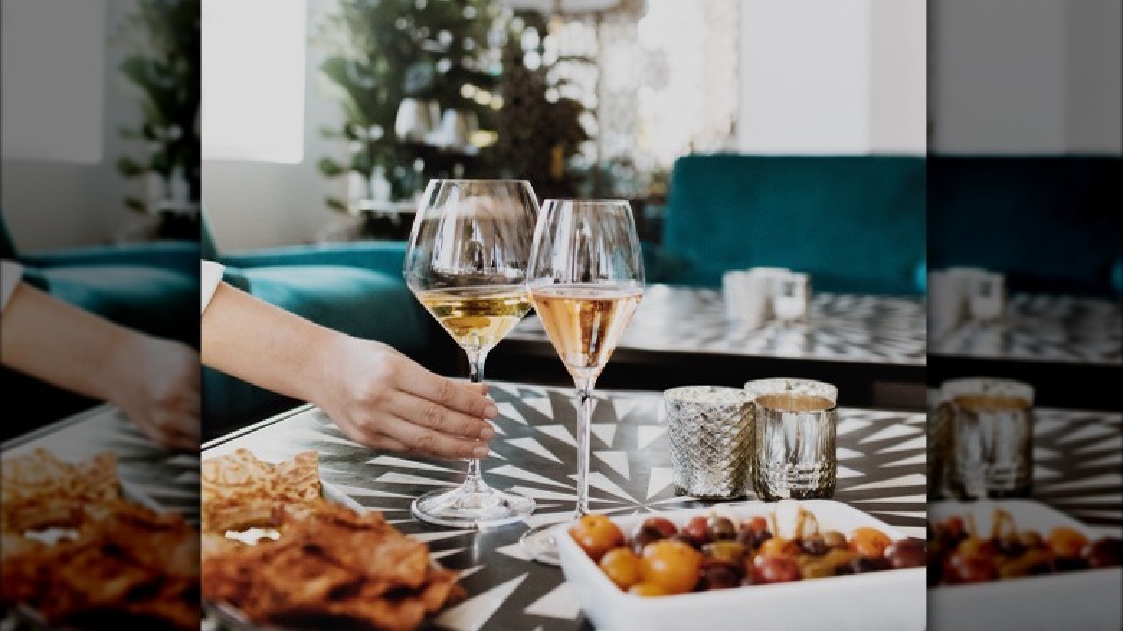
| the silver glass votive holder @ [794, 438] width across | 53 mm |
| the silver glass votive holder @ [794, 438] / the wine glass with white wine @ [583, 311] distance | 166 mm |
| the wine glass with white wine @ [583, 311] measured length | 222 mm |
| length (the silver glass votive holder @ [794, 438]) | 77 mm |
